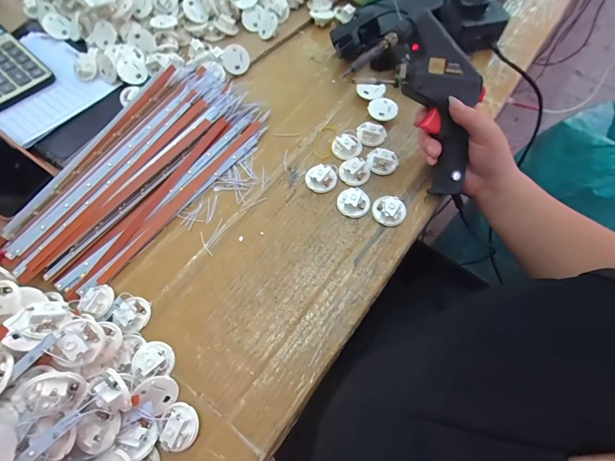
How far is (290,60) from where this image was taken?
504mm

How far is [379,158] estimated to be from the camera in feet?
1.318

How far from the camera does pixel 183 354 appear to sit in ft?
1.064

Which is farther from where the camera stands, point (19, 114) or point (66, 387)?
point (19, 114)

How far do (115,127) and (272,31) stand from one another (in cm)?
27.6

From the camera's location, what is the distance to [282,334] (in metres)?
0.332

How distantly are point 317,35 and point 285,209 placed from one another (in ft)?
1.061

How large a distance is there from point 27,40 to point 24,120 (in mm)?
191

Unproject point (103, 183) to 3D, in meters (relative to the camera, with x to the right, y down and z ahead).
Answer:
(-0.243, -0.056, 0.382)

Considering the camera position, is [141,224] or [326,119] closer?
[141,224]

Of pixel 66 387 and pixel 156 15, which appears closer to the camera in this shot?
pixel 66 387

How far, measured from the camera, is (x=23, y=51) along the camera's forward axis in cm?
48.0

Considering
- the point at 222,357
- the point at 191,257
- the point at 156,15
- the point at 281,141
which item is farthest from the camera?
the point at 156,15

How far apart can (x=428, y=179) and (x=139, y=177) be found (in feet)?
1.161

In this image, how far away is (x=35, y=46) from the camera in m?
0.518

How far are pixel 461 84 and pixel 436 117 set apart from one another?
40mm

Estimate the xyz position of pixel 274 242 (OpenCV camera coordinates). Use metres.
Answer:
(-0.038, 0.014, 0.375)

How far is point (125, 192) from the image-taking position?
38.6 centimetres

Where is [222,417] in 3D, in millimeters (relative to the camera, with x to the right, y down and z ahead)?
(-81, 177, 304)

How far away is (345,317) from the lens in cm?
33.7

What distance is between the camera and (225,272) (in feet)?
1.184

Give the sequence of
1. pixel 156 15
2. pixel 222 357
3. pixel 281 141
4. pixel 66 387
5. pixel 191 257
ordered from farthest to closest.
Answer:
pixel 156 15 → pixel 281 141 → pixel 191 257 → pixel 222 357 → pixel 66 387

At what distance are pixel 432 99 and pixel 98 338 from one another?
1.290ft
